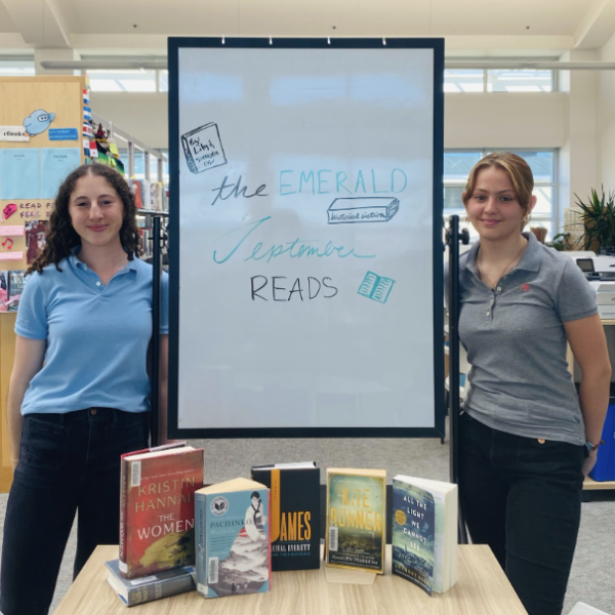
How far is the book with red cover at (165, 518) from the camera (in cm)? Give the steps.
Opposite edges: (160, 445), (158, 572)
Actual span: about 23.1 cm
Span in the image = sqrt((160 - 158)^2 + (572 - 445)^2) = 127 px
Focal length: about 590 px
Depth = focal length * actual span / span in the image = 590 * 23.1 / 127 = 107.3 cm
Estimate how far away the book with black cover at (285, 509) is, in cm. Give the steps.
Opposite edges: (284, 463), (293, 570)
Actual span: about 21.2 cm
Span in the image = sqrt((293 - 284)^2 + (570 - 463)^2) = 107 px
Depth = focal length * actual span / span in the image = 590 * 21.2 / 107 = 116.9 cm
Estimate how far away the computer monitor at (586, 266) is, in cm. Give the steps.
Opposite edges: (576, 263), (594, 263)
Actual span: about 10.5 cm
Span in the image = 594 - 576 = 18 px
Depth = focal length * actual span / span in the image = 590 * 10.5 / 18 = 344.2 cm
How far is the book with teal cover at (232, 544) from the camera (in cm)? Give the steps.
Opposite edges: (231, 479), (233, 594)
Actual span: about 21.0 cm
Span in the image = sqrt((233 - 231)^2 + (594 - 479)^2) = 115 px
Depth = focal length * actual span / span in the image = 590 * 21.0 / 115 = 107.7 cm
